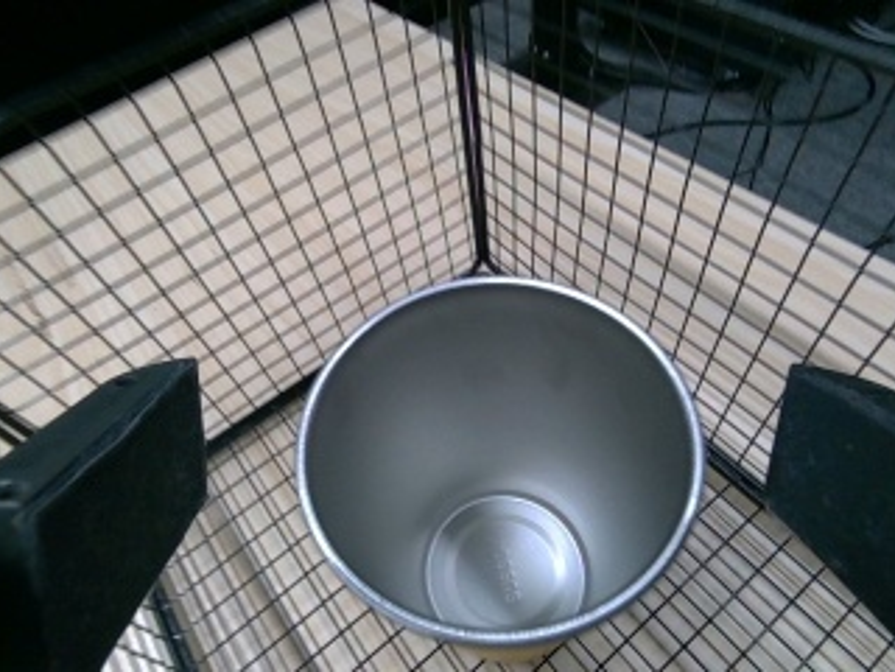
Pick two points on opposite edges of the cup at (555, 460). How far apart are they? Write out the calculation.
Physical size ≈ 8.2 cm
Edge pixels: (297, 460), (703, 460)
Size in pixels = 703 − 297 = 406 px
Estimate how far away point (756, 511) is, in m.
0.219
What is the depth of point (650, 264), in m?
0.290
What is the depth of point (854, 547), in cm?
7.6
